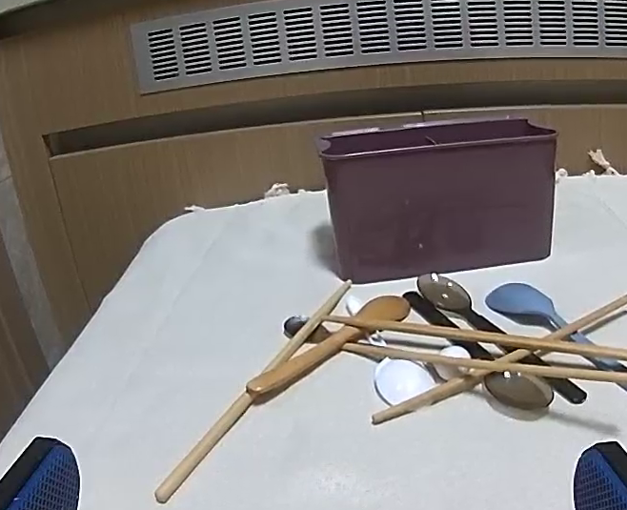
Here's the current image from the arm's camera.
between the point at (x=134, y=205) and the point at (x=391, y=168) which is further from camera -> The point at (x=134, y=205)
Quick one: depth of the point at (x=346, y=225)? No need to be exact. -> Approximately 437 millimetres
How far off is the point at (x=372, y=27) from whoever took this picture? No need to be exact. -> Approximately 557 millimetres
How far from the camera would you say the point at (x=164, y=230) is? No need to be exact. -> Approximately 613 millimetres
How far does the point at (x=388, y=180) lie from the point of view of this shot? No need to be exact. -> Approximately 421 millimetres
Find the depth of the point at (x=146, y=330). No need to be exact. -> Approximately 430 millimetres
